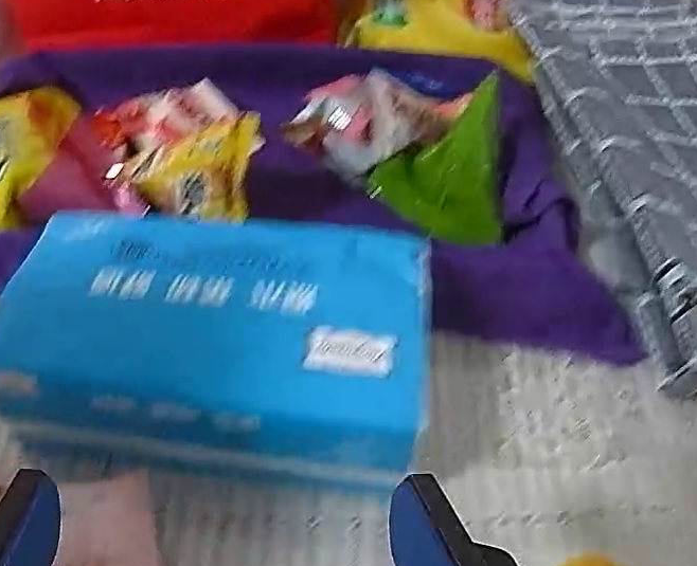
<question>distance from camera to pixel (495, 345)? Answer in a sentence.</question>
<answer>I'd estimate 28.5 cm.</answer>
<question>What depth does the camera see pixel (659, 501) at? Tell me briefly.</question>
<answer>About 23.1 cm.</answer>
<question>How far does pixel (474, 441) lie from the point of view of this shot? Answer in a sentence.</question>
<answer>It's about 25.0 cm away.</answer>
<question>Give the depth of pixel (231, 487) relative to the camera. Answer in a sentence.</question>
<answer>It's about 23.0 cm away.</answer>
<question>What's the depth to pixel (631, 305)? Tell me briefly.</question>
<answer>About 29.5 cm from the camera.</answer>
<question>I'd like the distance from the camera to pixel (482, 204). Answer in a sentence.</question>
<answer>Pixel (482, 204) sits about 30.8 cm away.</answer>
